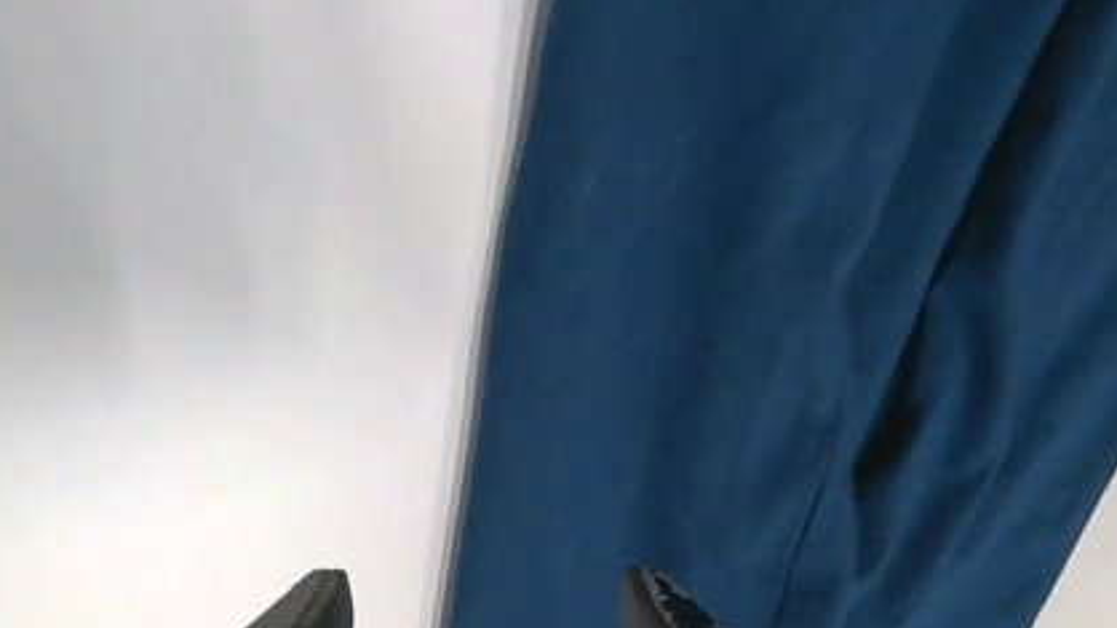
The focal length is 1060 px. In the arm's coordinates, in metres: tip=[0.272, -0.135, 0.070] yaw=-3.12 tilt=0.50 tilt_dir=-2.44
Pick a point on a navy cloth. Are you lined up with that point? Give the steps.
Navy cloth: at (920, 113)
Spot straight below the gripper: (345, 387)
Error right in the image ≈ 0.121 m
Error up in the image ≈ 0.038 m
Image right, in the arm's axes = (cos(yaw), sin(yaw)) = (cos(-3.12), sin(-3.12)) = (-1.000, -0.022)
Image up, in the arm's axes = (-sin(yaw), cos(yaw)) = (0.022, -1.000)
Move = error right × image right + error up × image up = 0.121 × (-1.000, -0.022) + 0.038 × (0.022, -1.000) = (-0.120, -0.041) m
Target = tip + move = (0.272, -0.135) + (-0.120, -0.041) = (0.152, -0.176) m
Distance to move = √((-0.120)² + (-0.041)²) = 0.127 m
Lined up (within 0.02 m)? 0.127 ≥ 0.02, so no
